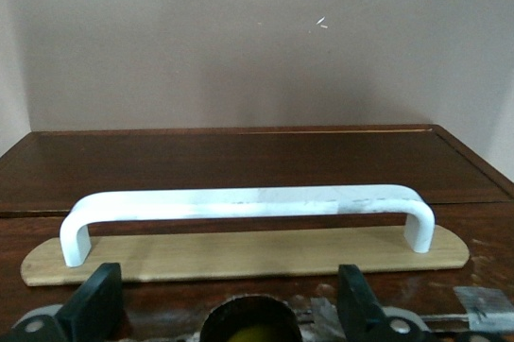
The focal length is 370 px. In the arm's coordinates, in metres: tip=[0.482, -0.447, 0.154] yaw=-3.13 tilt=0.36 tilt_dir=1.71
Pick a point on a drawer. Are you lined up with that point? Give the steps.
Drawer: at (232, 165)
Spot straight below the gripper: (230, 285)
Error right in the picture: about 0.001 m
Error up in the picture: about 0.006 m
Picture right, in the arm's axes = (cos(yaw), sin(yaw)) = (cos(-3.13), sin(-3.13)) = (-1.000, -0.012)
Picture up, in the arm's axes = (-sin(yaw), cos(yaw)) = (0.012, -1.000)
Move = error right * picture right + error up * picture up = 0.001 * (-1.000, -0.012) + 0.006 * (0.012, -1.000) = (-0.001, -0.006) m
Target = tip + move = (0.482, -0.447) + (-0.001, -0.006) = (0.481, -0.453) m
Length of the move = sqrt((-0.001)^2 + (-0.006)^2) = 0.006 m
Lined up (within 0.02 m)? 0.006 < 0.02, so yes
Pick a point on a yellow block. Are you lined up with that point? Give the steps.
Yellow block: at (255, 337)
Spot straight below the gripper: (230, 285)
Error right in the picture: about 0.009 m
Error up in the picture: about 0.000 m
Picture right, in the arm's axes = (cos(yaw), sin(yaw)) = (cos(-3.13), sin(-3.13)) = (-1.000, -0.012)
Picture up, in the arm's axes = (-sin(yaw), cos(yaw)) = (0.012, -1.000)
Move = error right * picture right + error up * picture up = 0.009 * (-1.000, -0.012) + 0.000 * (0.012, -1.000) = (-0.009, 0.000) m
Target = tip + move = (0.482, -0.447) + (-0.009, 0.000) = (0.473, -0.447) m
Length of the move = sqrt((-0.009)^2 + 0.000^2) = 0.009 m
Lined up (within 0.02 m)? 0.009 < 0.02, so yes
